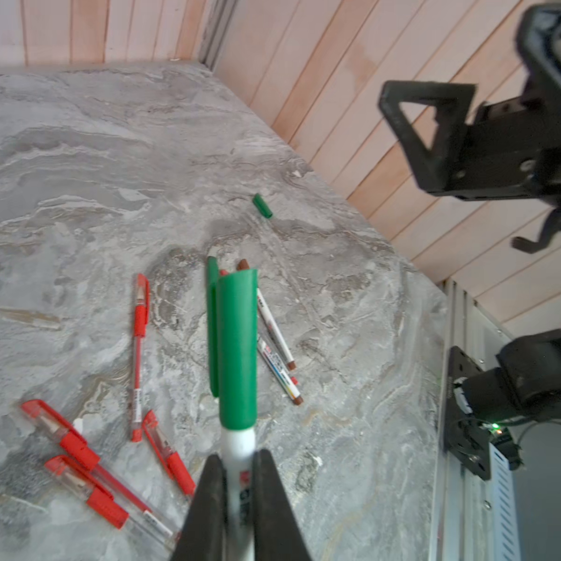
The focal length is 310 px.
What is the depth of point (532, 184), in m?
0.177
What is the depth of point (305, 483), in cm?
29.3
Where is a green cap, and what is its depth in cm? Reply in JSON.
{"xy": [233, 289], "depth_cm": 7.7}
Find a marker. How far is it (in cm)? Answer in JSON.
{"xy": [276, 332], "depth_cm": 36.2}
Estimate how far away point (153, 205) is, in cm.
38.6
